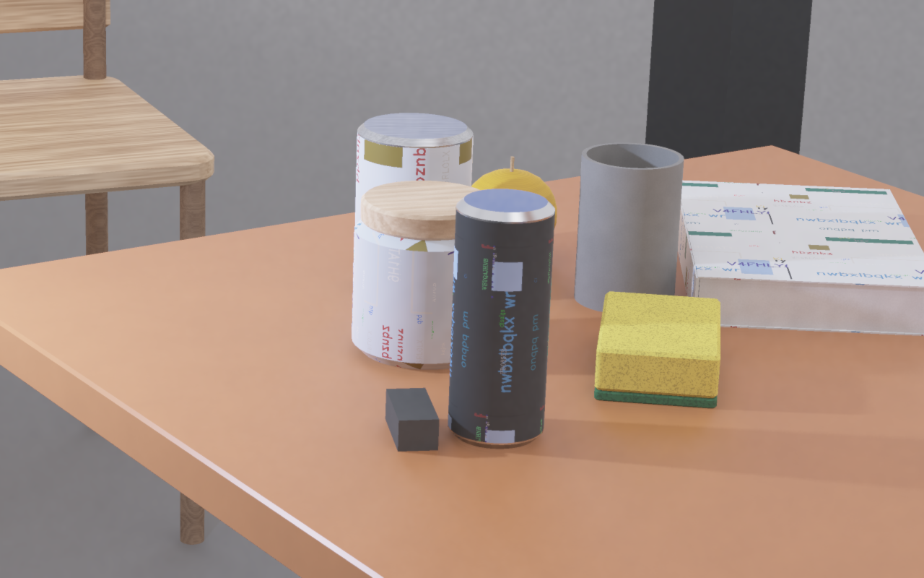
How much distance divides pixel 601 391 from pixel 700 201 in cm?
32.3

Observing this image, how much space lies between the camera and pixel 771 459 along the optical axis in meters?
1.27

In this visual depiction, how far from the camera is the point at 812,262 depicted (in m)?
1.51

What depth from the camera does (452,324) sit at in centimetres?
127.0

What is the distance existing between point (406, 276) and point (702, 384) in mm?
182

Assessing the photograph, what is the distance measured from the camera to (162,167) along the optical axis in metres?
2.53

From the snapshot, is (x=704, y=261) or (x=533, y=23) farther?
(x=533, y=23)

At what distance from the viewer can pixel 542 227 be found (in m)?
1.24

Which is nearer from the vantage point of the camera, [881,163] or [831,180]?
[831,180]

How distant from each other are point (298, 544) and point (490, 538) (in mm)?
97

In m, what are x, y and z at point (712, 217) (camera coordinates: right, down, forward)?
(0.171, -0.049, 1.599)

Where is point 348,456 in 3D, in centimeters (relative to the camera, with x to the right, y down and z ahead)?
(-6.1, 9.0, 125.7)

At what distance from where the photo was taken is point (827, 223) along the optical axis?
1594mm

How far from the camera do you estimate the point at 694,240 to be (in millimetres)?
1544

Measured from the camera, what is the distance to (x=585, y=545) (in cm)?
116.0

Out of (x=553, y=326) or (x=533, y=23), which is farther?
(x=533, y=23)

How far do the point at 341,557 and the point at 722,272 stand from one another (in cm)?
43.2
